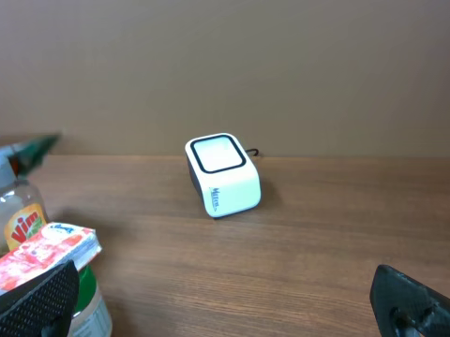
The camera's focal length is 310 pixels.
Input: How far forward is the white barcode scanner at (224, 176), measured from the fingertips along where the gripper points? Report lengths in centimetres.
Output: 32.5 cm
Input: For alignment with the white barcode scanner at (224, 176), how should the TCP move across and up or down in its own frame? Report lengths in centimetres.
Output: left: 0.3 cm and down: 12.4 cm
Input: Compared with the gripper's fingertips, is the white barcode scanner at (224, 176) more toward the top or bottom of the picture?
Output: top
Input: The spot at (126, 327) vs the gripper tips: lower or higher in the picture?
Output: lower
